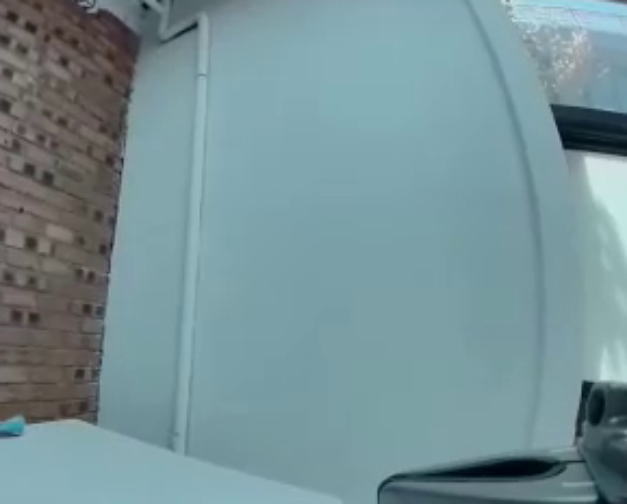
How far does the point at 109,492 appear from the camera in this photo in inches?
13.90

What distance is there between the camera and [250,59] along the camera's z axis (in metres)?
1.157

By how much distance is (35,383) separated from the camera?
68.1cm

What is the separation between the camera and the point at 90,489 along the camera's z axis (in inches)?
13.44

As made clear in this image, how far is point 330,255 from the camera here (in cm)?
88.3

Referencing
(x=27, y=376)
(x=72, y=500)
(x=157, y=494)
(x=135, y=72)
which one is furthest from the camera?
(x=135, y=72)

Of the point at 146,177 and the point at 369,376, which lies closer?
the point at 369,376

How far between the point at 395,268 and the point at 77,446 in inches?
33.91

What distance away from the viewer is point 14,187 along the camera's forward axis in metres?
0.731

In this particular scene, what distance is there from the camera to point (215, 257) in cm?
95.9

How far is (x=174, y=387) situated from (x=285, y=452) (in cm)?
38.6

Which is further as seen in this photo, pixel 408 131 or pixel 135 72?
pixel 135 72

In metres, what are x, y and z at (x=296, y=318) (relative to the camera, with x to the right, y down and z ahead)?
(-0.039, 0.165, 0.851)

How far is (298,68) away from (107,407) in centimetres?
131.9

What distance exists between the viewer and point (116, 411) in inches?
34.73

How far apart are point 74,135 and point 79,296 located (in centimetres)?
59.4

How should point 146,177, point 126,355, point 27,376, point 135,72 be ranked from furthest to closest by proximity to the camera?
point 135,72
point 146,177
point 126,355
point 27,376

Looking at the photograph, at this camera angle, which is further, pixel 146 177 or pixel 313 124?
pixel 146 177

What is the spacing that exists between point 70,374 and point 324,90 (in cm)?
121.3

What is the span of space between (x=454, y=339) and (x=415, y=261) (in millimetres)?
195

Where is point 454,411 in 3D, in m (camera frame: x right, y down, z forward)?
(0.334, 0.323, 0.709)

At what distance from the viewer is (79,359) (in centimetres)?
86.0

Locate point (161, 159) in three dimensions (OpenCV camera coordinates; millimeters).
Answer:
(-519, -364, 1146)
